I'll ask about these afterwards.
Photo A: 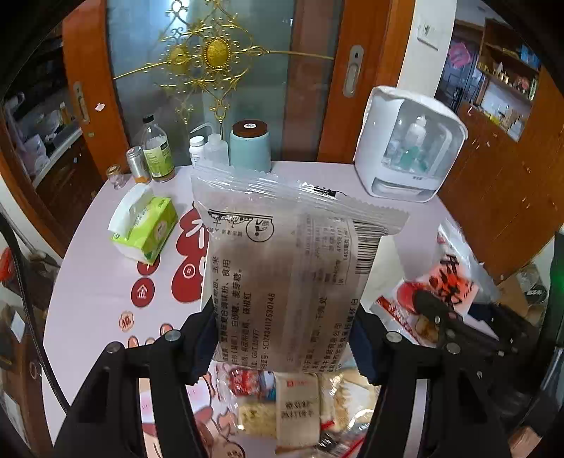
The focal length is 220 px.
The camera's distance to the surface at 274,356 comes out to ten centimetres.
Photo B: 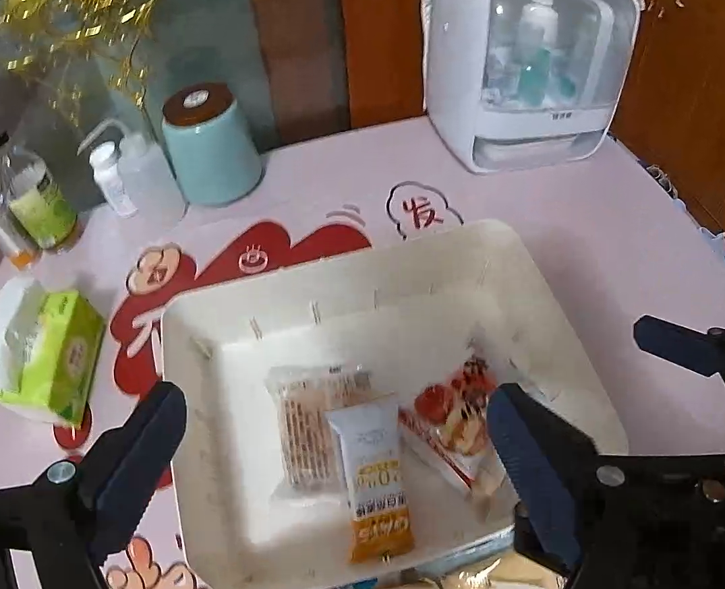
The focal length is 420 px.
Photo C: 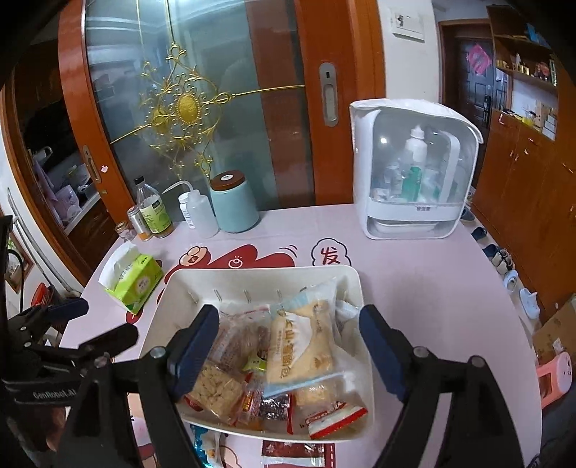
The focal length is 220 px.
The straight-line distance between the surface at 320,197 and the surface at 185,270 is forty-two centimetres.
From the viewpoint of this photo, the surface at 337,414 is nineteen centimetres away.
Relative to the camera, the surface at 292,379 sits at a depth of twenty-three centimetres.
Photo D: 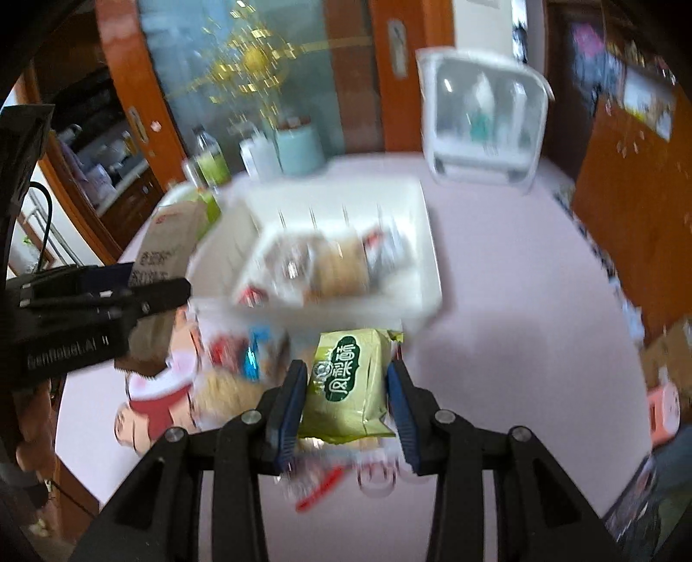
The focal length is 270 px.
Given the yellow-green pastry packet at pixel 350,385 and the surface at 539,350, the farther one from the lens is the surface at 539,350.
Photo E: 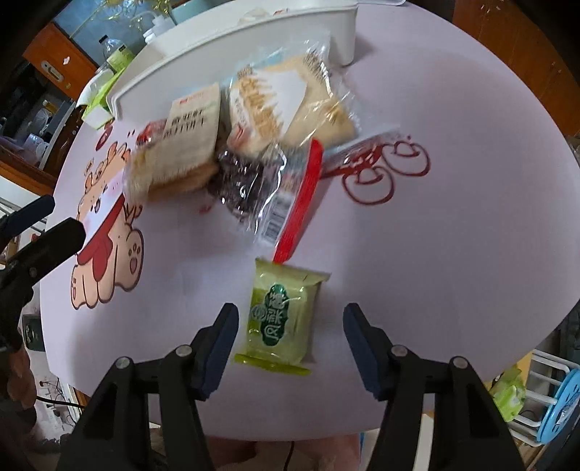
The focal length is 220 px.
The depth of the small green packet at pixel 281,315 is thirteen centimetres.
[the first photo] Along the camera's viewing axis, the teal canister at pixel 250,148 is forty-eight centimetres out.
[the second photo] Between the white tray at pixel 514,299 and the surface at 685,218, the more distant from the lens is the surface at 685,218.
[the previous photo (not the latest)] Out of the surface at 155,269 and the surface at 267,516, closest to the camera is the surface at 155,269.
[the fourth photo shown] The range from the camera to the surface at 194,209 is fifteen centimetres.
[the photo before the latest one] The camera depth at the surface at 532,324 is thirty centimetres.
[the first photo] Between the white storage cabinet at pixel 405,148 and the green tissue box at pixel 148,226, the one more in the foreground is the green tissue box.
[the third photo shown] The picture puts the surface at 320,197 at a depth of sixty-one centimetres.
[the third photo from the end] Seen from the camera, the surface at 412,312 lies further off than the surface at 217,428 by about sixteen centimetres.
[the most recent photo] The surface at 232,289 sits sixteen centimetres from the camera.
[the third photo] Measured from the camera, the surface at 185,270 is thirty-six centimetres away.
